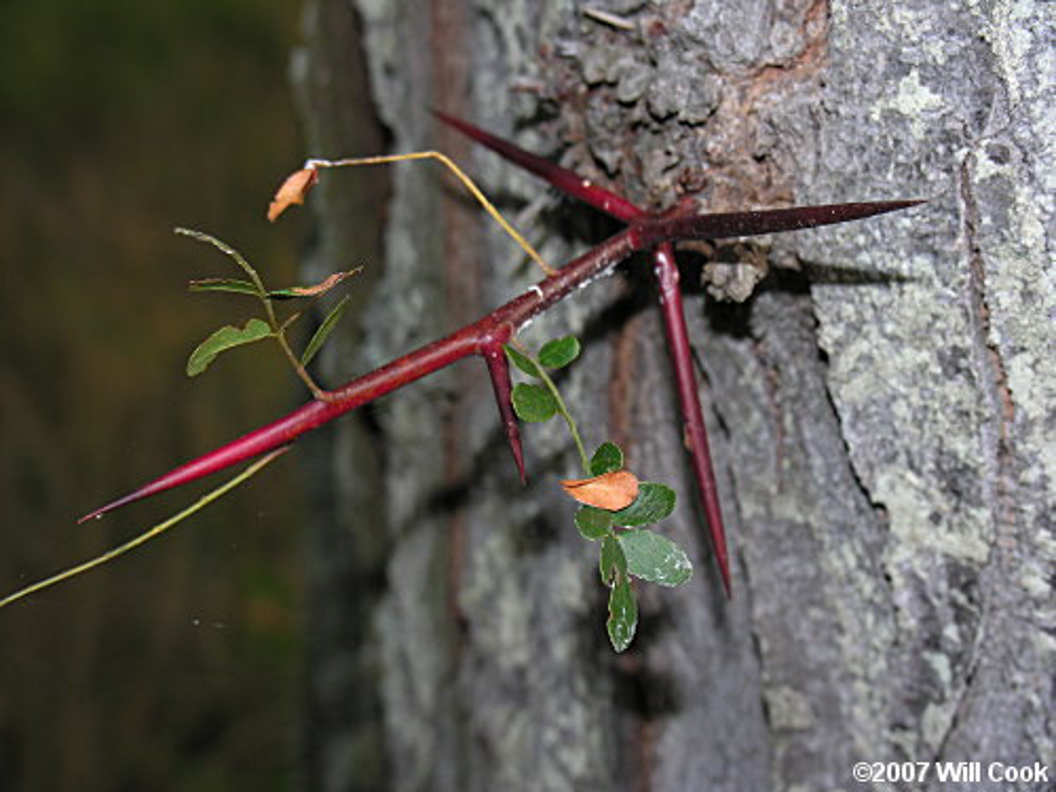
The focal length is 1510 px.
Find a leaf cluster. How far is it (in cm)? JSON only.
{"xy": [596, 518], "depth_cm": 24.7}
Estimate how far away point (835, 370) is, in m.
0.28
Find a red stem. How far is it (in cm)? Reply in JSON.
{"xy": [524, 311], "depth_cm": 24.7}
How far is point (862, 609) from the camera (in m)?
0.29
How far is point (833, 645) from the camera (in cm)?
30.2
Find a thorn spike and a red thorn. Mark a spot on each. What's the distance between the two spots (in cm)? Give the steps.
Thorn spike: at (548, 172), depth ≈ 26.7 cm
Red thorn: at (691, 404), depth ≈ 25.1 cm
Offset in the image plane ≈ 4.7 cm
Depth offset = 26.7 - 25.1 = 1.6 cm
Distance = √(offset in the image plane² + depth offset²) = √(4.7² + 1.6²) = 5.0 cm
